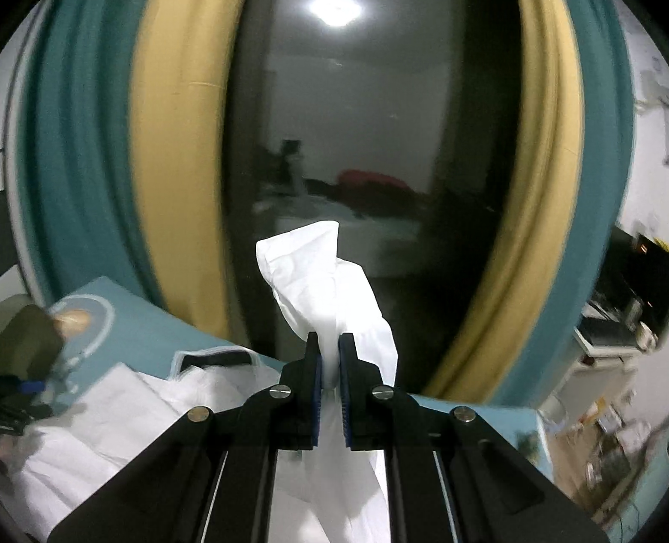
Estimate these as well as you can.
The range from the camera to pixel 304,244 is 171 mm.
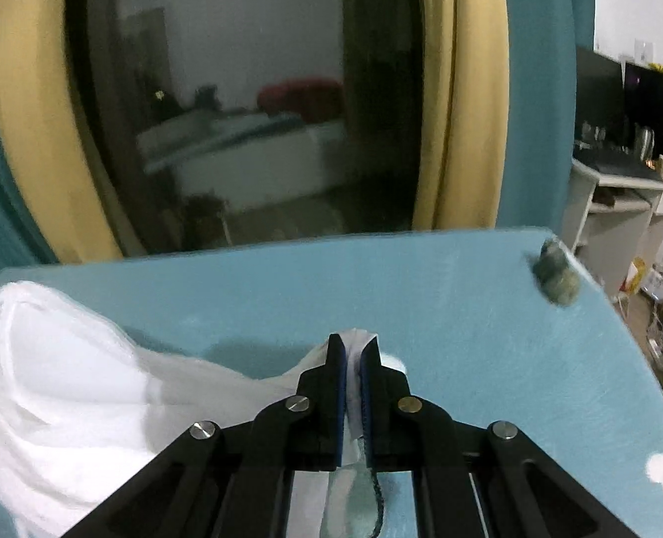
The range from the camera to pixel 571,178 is 601 mm.
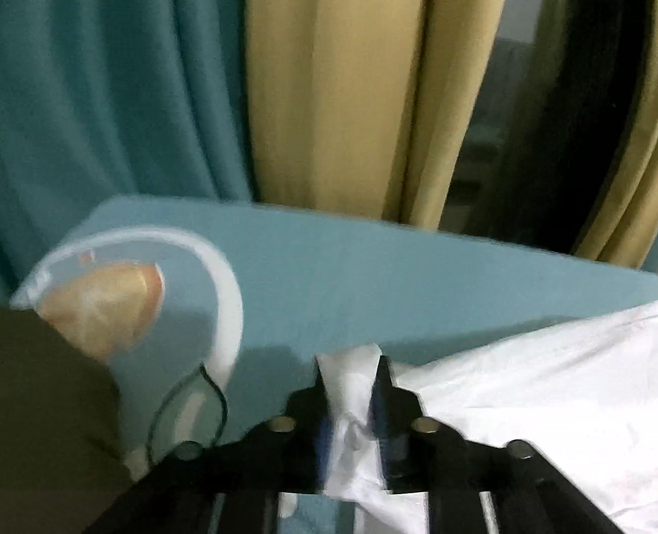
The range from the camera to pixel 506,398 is 177 mm.
